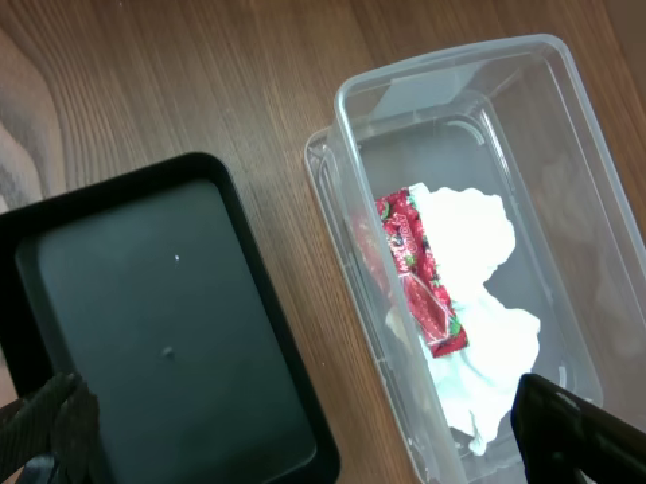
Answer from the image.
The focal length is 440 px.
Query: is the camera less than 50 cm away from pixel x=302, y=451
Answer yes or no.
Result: Yes.
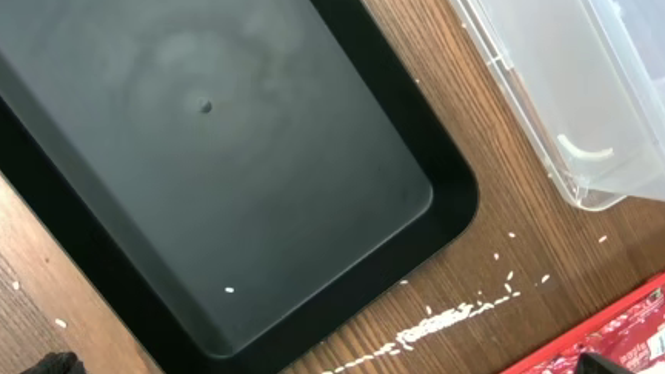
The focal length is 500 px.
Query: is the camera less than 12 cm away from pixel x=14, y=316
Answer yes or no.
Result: No.
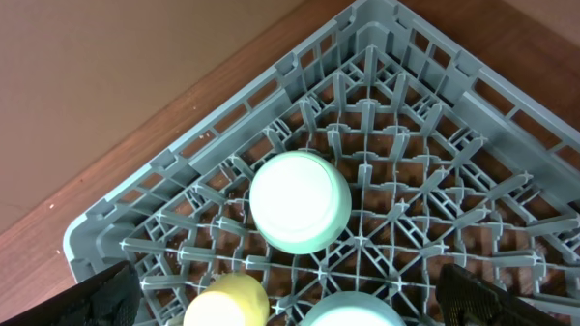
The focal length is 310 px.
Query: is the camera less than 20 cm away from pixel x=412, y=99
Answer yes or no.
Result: No.
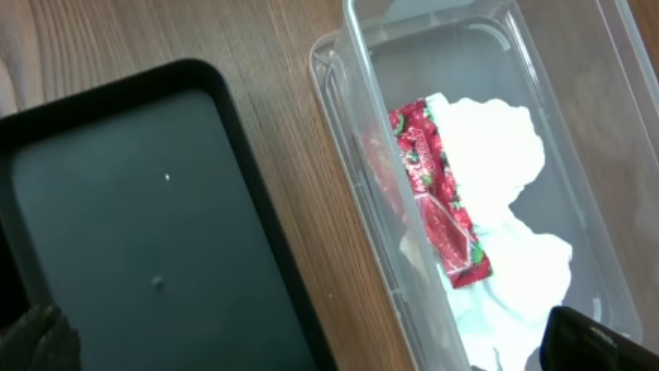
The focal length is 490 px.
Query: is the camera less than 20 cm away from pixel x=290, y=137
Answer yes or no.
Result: No.
